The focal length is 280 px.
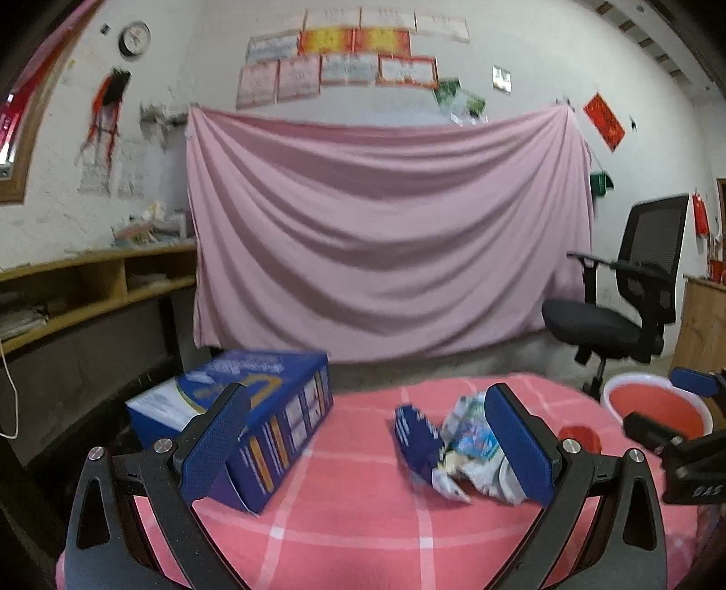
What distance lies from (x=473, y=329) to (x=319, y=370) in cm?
94.2

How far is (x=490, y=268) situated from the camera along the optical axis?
1.036 m

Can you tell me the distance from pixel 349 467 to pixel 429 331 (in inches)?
35.16

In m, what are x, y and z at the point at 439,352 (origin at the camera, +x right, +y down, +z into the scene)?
(0.305, 0.188, 1.093)

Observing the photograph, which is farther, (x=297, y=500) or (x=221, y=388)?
(x=221, y=388)

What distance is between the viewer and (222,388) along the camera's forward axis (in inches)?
8.24

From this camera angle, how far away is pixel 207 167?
0.902 metres

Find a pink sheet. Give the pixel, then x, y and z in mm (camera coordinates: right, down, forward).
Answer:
(386, 227), at (81, -289, 997)

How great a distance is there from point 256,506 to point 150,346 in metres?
1.262

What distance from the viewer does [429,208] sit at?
0.994 metres

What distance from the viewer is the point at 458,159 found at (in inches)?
37.25

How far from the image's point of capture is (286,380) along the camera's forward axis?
231mm

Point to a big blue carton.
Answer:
(254,409)

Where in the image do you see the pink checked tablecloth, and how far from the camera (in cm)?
(354, 522), 15.4 cm

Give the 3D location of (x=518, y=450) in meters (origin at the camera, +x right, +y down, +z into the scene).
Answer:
(0.052, 0.049, 0.074)

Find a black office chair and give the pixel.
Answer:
(622, 291)

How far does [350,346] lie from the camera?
3.513 feet

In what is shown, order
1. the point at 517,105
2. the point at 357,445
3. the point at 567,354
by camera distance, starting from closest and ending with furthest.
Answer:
the point at 357,445
the point at 517,105
the point at 567,354

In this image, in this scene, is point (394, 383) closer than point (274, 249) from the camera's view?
No

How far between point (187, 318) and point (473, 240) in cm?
132.1

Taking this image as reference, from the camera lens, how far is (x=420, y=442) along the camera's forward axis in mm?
225
